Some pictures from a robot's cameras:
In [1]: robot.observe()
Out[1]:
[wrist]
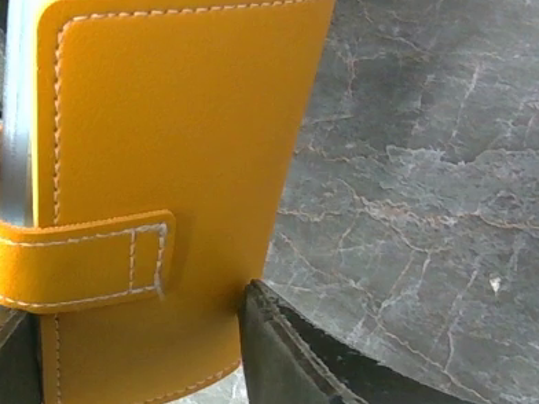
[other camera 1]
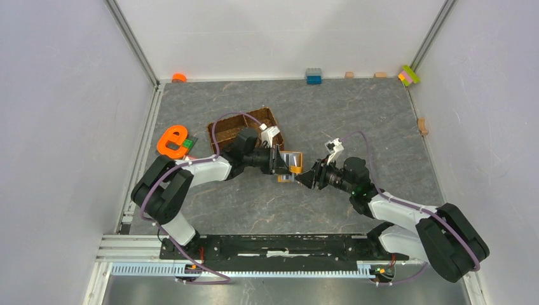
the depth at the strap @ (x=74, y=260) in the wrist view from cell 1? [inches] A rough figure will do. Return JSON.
{"value_in": 4}
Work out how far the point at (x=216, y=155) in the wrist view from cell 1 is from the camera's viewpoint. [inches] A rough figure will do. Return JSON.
{"value_in": 5}
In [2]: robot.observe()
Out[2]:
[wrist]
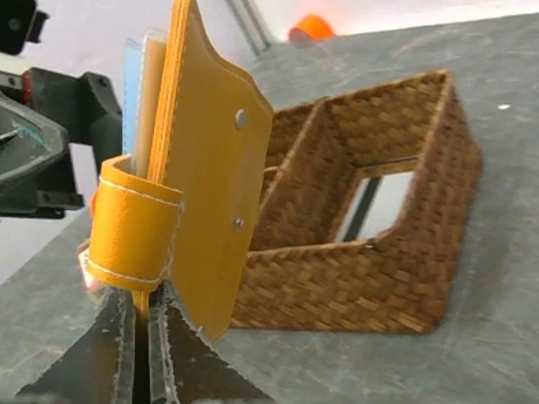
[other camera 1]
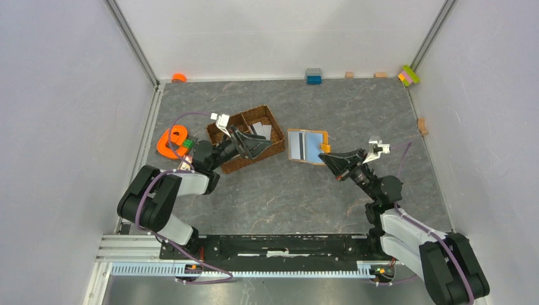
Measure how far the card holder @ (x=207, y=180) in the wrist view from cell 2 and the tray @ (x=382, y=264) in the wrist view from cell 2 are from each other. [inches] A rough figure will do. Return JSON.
{"value_in": 9}
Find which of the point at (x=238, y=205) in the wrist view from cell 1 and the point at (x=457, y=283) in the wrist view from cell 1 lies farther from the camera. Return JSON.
{"value": "point at (x=457, y=283) in the wrist view from cell 1"}
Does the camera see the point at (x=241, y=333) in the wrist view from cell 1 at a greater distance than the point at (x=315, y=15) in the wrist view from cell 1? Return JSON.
{"value": true}
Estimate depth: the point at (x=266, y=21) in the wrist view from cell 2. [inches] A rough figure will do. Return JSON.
{"value_in": 39}
